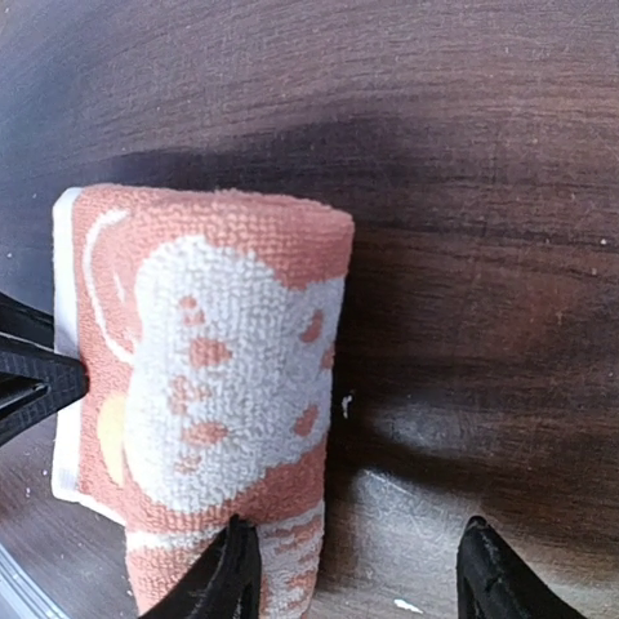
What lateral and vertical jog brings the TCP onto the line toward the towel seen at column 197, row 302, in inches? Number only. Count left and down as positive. [+1.0, -2.4]
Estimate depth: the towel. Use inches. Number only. 2.7
